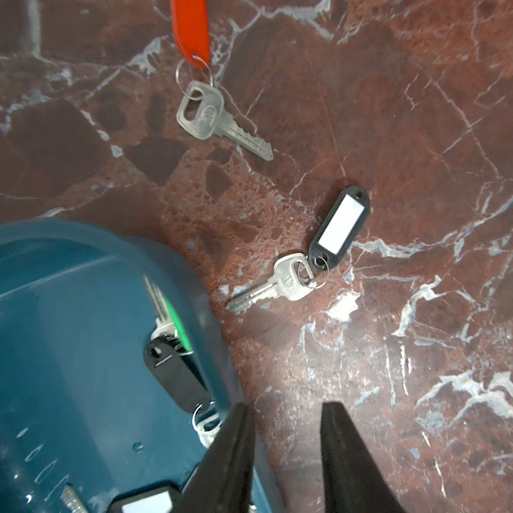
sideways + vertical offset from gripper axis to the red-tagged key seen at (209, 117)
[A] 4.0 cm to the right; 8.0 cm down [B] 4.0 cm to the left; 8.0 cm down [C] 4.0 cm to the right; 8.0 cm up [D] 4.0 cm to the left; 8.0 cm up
[D]
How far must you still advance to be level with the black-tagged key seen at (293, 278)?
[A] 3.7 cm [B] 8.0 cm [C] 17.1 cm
[B]
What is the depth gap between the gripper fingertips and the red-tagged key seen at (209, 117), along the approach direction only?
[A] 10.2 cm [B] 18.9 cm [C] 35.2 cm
[A]
